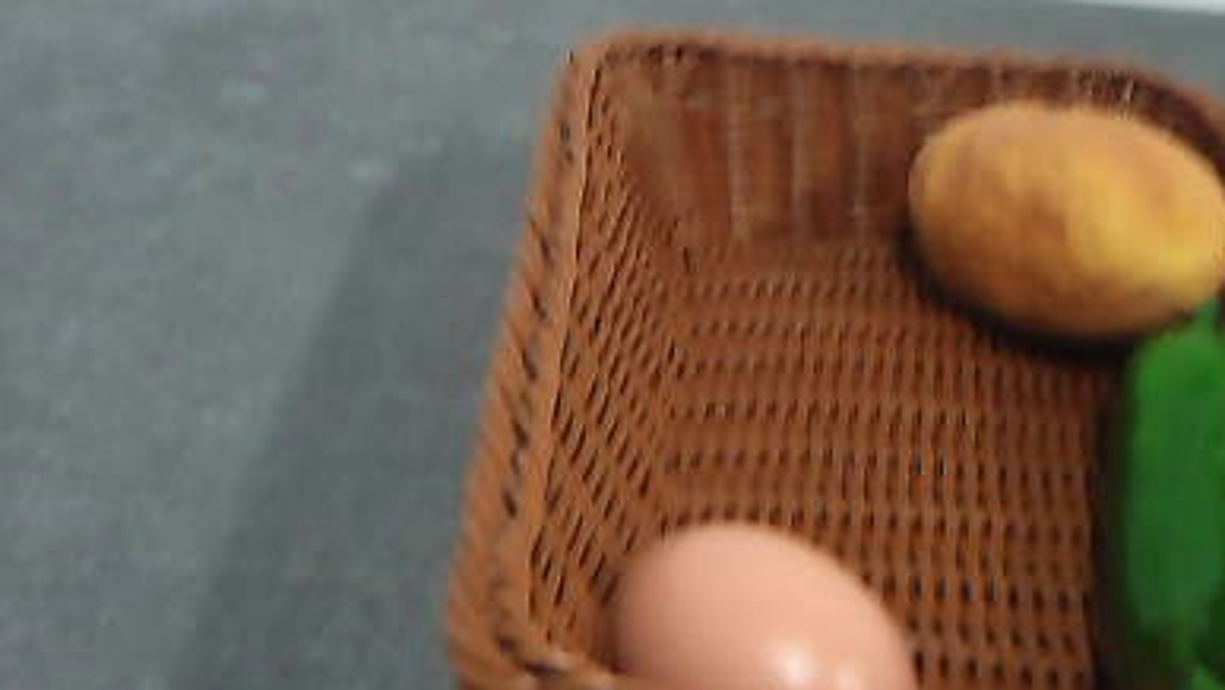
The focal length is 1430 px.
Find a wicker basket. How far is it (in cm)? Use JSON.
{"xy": [549, 435], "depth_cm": 25.7}
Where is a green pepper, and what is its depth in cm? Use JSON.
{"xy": [1179, 498], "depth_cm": 29.7}
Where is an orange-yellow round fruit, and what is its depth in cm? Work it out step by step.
Pixel: (1074, 216)
Edge pixels: (1063, 336), (1078, 105)
Span in pixels = √((1078 − 1063)² + (336 − 105)²) = 231 px
Actual span ≈ 6.1 cm
Depth = focal length × actual span ÷ span in pixels = 1430 × 6.1 ÷ 231 = 37.8 cm
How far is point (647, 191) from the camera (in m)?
0.41
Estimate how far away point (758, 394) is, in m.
0.37
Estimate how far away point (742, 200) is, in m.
0.43
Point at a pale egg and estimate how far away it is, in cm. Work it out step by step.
Pixel: (764, 625)
Edge pixels: (608, 618), (905, 637)
Span in pixels = √((905 − 608)² + (637 − 618)²) = 298 px
Actual span ≈ 5.1 cm
Depth = focal length × actual span ÷ span in pixels = 1430 × 5.1 ÷ 298 = 24.5 cm
